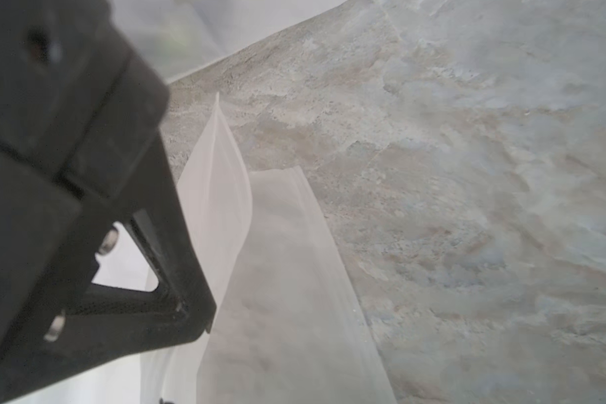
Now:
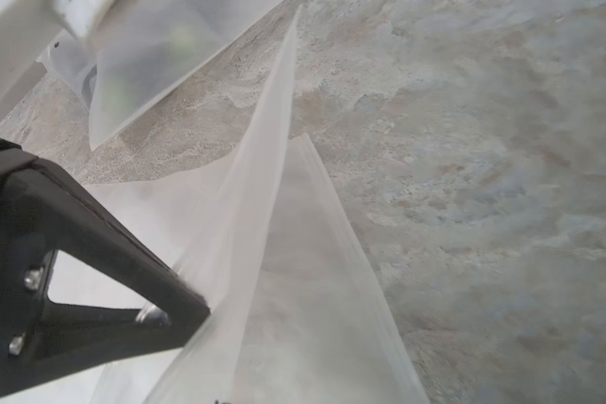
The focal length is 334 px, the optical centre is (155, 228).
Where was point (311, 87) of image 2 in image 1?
[305, 122]
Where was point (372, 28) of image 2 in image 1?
[365, 79]
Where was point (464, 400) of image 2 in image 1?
out of view
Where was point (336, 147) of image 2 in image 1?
[329, 188]
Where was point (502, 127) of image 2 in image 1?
[484, 200]
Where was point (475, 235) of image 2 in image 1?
[463, 302]
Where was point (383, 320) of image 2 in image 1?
[375, 382]
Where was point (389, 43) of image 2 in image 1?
[381, 97]
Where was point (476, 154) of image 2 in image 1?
[461, 221]
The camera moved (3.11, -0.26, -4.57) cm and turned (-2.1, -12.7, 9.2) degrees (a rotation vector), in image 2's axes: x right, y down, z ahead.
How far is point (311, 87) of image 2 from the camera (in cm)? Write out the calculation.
In image 1: (305, 122)
Lens distortion: small, but non-square pixels can throw off triangulation
Depth by eye ≈ 28.4 cm
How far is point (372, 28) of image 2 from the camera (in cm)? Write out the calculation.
In image 1: (365, 79)
Lens distortion: small, but non-square pixels can throw off triangulation
Depth by eye ≈ 27.8 cm
